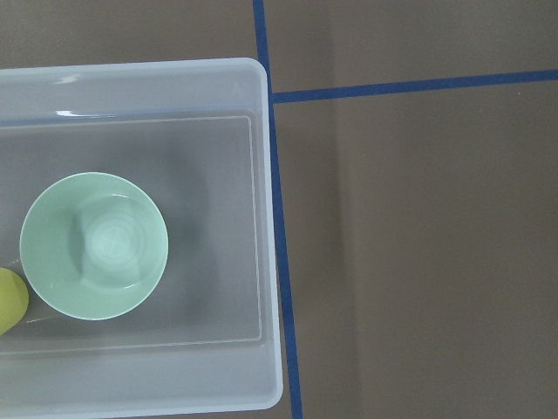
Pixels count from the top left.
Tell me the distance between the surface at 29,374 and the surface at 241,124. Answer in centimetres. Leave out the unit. 29.5
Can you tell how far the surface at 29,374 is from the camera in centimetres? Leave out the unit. 36.1
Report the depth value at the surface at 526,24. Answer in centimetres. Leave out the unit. 38.8
